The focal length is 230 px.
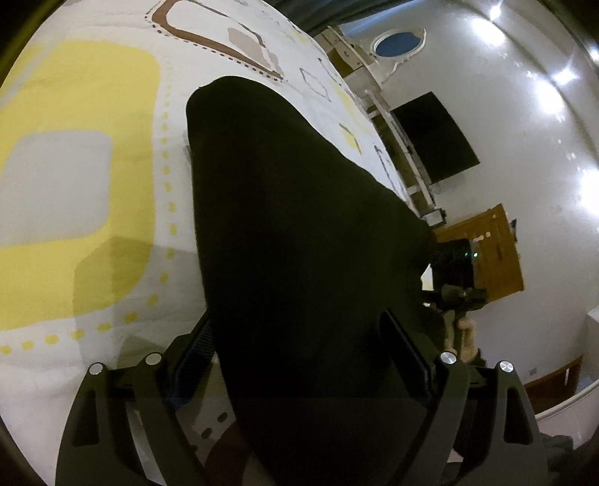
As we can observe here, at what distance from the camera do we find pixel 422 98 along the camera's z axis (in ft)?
5.24

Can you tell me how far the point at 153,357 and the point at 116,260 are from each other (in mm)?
45

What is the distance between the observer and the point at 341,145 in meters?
0.40

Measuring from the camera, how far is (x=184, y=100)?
132 mm

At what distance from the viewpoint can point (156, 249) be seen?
0.09 m

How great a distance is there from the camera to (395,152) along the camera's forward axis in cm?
176.7

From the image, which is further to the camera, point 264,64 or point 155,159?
point 264,64

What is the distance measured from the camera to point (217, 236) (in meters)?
0.10

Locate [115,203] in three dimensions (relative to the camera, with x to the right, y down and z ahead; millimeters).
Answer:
(-88, -21, 79)

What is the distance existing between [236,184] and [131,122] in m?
0.09

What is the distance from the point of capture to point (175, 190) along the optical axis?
0.11 m

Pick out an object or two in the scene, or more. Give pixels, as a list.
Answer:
- bed [94,157]

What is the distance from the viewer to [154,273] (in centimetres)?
8.8

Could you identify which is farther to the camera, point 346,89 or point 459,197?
point 459,197

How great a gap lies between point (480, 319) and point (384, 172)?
1.58 m

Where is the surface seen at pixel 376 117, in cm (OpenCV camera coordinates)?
(70.9, -125.2, 183.4)

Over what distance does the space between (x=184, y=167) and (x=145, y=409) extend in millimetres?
125
